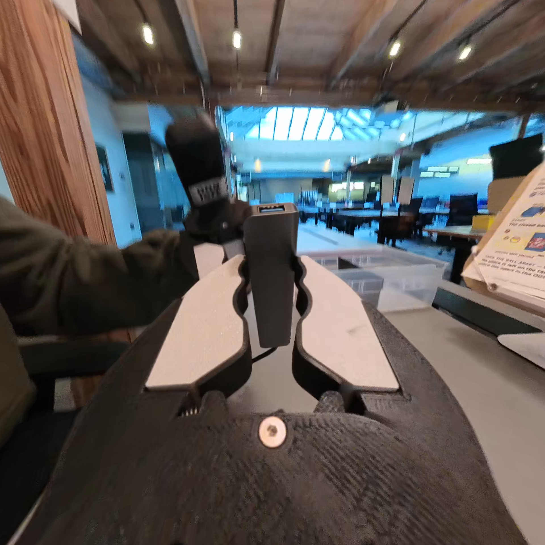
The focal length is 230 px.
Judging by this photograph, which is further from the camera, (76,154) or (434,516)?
(76,154)

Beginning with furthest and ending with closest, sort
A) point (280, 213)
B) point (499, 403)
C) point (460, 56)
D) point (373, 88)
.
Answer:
point (373, 88), point (460, 56), point (499, 403), point (280, 213)

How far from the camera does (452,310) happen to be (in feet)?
1.611

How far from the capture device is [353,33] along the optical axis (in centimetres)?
346.5

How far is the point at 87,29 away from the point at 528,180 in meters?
5.121

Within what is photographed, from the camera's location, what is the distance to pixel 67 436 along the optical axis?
27.8 cm

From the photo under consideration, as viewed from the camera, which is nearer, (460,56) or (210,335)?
(210,335)

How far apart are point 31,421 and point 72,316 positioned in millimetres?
140

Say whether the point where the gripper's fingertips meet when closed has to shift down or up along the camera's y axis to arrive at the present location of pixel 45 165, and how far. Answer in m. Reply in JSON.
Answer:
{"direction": "up", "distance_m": 0.295}

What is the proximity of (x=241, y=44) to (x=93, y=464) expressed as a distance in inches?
203.11

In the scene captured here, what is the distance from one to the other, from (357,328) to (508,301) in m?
0.382

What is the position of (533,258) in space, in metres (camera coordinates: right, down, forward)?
(0.350, -0.019, 0.307)

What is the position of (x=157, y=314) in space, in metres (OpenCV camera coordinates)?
(-0.168, 0.061, 0.334)

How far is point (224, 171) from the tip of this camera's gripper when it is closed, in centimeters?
12.9

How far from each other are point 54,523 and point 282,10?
13.941 ft

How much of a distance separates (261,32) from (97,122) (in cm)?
298.2

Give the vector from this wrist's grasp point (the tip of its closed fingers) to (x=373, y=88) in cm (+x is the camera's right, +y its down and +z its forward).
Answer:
(204.8, -372.8, 451.0)

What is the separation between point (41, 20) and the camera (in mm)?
596

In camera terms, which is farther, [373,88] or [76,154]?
[373,88]

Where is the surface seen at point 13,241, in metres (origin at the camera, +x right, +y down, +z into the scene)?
(-0.320, -0.039, 0.282)

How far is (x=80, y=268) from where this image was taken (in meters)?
0.313

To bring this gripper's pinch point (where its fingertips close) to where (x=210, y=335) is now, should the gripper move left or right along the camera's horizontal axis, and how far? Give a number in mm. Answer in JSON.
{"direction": "left", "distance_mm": 21}

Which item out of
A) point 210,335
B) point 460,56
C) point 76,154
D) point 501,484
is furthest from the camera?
point 460,56

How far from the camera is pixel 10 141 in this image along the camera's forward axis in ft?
2.044

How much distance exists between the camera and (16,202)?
0.668m

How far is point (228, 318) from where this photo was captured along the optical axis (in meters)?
0.084

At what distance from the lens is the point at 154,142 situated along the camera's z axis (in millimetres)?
4930
